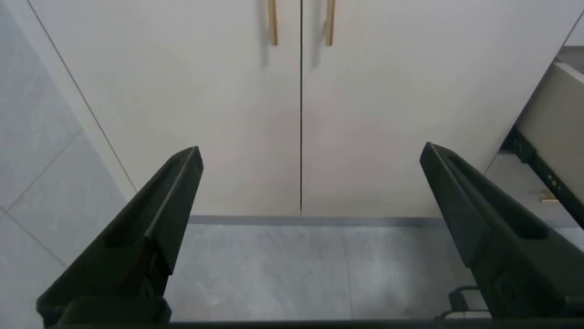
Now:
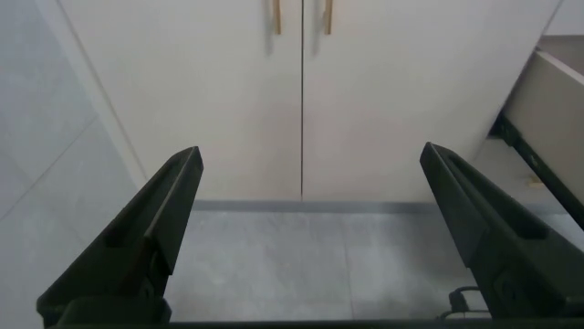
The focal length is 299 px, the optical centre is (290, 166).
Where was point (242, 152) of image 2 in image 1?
[238, 166]
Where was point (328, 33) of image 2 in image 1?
[329, 44]
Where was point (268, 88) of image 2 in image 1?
[265, 100]
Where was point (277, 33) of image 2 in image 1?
[274, 43]
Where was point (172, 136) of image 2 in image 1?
[164, 150]
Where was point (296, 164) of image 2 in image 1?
[295, 179]
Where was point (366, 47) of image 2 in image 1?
[370, 57]
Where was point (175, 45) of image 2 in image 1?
[164, 55]
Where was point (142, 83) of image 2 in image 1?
[130, 95]
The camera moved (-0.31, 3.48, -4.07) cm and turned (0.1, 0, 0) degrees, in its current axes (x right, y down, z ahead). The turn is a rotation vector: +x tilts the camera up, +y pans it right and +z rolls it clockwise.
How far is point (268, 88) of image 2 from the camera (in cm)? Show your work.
Same point in image 1: (265, 100)
Lens distortion: small
Corrected for the turn = (265, 100) rotated by (-0.1, 0, 0) degrees = (265, 101)
Shift in y = 101 - 88 = 13 px
Pixels from centre = 101 - 166 = -65 px
Depth = (focal length * move down - pixels from centre * move ahead) / shift = (299 * 3.48 - (-65) * (-4.07)) / 13 = (1040.52 - 264.55) / 13 = 775.97 / 13 = 59.7 cm
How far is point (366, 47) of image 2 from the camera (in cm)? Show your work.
Same point in image 1: (370, 57)
Lens distortion: small
Corrected for the turn = (370, 57) rotated by (-0.1, 0, 0) degrees = (370, 58)
Shift in y = 58 - 47 = 11 px
Pixels from centre = 58 - 166 = -108 px
Depth = (focal length * move down - pixels from centre * move ahead) / shift = (299 * 3.48 - (-108) * (-4.07)) / 11 = (1040.52 - 439.56) / 11 = 600.96 / 11 = 54.6 cm
